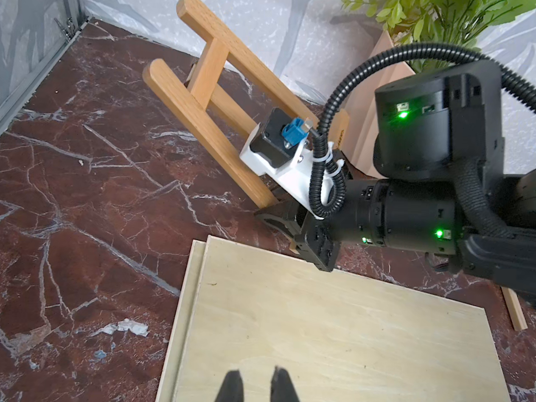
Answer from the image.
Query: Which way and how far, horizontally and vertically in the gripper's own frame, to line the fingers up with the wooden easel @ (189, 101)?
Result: Left by 5.9cm, then up by 6.4cm.
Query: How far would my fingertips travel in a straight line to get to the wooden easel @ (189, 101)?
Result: Approximately 22.4cm.
